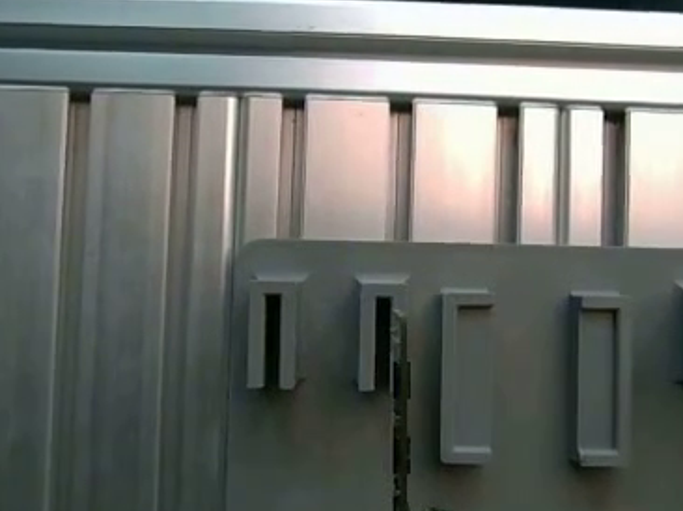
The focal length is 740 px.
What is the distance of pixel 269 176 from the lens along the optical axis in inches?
10.64

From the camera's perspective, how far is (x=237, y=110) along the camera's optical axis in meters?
0.272

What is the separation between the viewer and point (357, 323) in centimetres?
26.1

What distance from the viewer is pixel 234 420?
0.263 m

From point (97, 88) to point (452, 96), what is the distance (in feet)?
0.429

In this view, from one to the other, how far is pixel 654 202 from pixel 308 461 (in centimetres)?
15.7

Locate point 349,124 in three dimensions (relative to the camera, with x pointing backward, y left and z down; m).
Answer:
(-0.270, -0.003, -0.048)

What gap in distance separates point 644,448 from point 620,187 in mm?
95

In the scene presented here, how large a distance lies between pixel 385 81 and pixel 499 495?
0.506 feet

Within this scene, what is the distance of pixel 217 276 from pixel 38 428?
0.084m

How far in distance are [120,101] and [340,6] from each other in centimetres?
8.8

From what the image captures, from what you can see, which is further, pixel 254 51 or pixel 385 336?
pixel 254 51

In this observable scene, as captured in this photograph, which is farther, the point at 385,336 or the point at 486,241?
the point at 486,241

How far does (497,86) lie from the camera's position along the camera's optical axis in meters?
0.271

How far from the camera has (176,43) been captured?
0.276m

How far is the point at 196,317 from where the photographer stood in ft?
0.881

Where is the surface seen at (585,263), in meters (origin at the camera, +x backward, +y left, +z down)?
(-0.263, -0.087, 0.003)

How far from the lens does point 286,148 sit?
274mm

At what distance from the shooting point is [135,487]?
0.267 meters

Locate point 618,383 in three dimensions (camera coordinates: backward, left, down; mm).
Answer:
(-251, -94, 43)

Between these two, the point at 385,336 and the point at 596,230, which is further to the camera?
the point at 596,230
